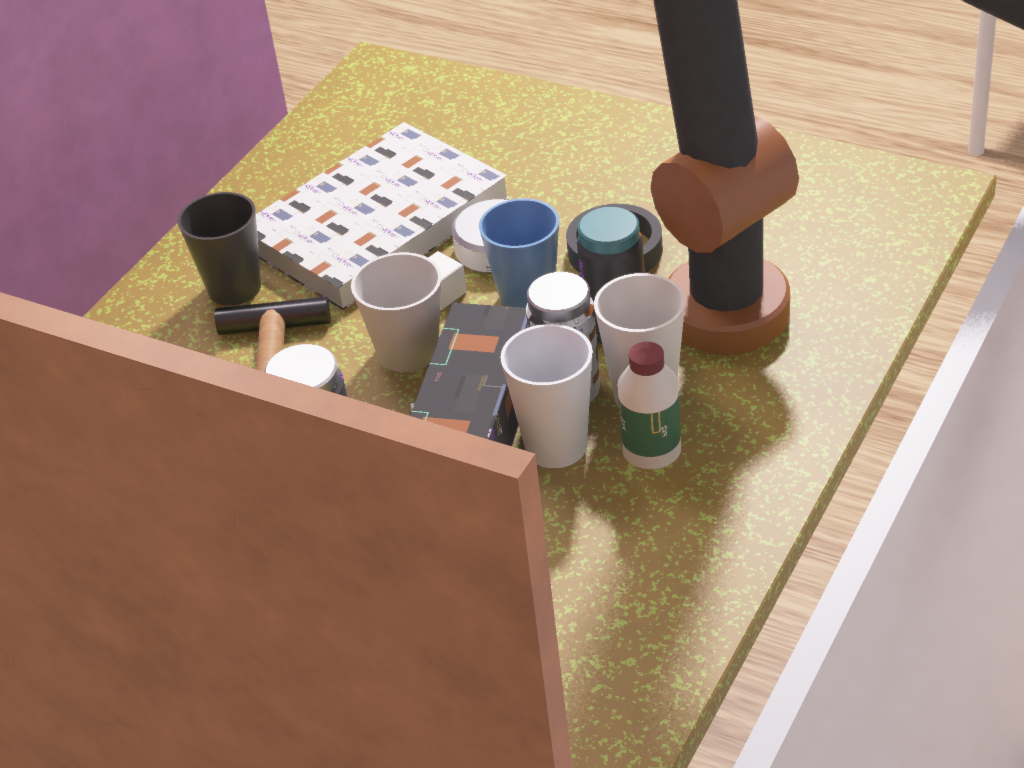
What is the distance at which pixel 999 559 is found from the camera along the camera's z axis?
1729mm

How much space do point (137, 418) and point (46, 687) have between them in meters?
0.392

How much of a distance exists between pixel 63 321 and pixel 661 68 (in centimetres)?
266.3

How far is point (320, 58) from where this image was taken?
148.96 inches

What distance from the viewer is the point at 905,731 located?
1.511 meters

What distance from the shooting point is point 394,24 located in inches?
151.77

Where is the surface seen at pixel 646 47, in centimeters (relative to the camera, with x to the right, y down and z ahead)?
(26.7, -66.8, 370.1)

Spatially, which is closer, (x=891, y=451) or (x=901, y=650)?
(x=901, y=650)

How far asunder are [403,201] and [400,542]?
2.991 feet

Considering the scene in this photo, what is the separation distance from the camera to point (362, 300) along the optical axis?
1719 millimetres

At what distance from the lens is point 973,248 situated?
3.145 metres

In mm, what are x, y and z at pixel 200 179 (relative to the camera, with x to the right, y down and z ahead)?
(-375, -246, 2248)

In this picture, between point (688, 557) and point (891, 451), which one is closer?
point (688, 557)

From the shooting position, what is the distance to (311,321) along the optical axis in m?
1.823

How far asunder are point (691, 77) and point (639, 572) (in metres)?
0.423

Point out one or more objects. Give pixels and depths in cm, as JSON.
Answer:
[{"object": "cup", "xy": [405, 326], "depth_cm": 172.4}]

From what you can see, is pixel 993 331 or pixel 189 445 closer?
pixel 189 445

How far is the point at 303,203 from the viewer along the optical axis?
6.363 ft
